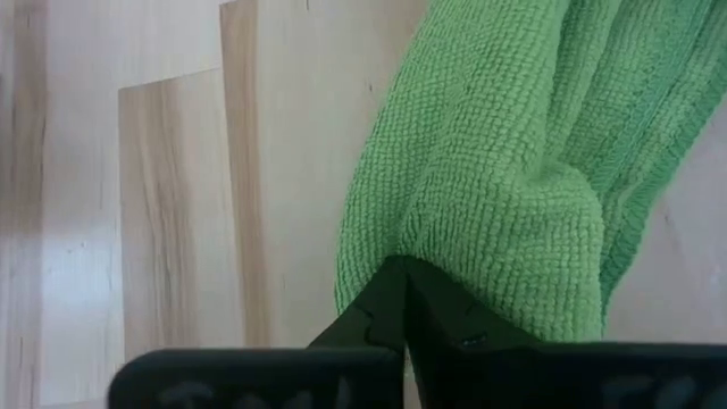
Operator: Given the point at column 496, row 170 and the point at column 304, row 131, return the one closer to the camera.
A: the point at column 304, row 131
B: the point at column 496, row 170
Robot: B
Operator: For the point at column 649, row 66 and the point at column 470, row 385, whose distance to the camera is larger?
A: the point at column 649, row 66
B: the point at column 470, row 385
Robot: A
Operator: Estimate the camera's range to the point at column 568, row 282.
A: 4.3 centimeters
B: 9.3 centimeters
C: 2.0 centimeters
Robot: B
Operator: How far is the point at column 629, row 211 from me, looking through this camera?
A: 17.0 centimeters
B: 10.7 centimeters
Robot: B
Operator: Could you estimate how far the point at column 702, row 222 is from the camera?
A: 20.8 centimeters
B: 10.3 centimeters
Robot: B
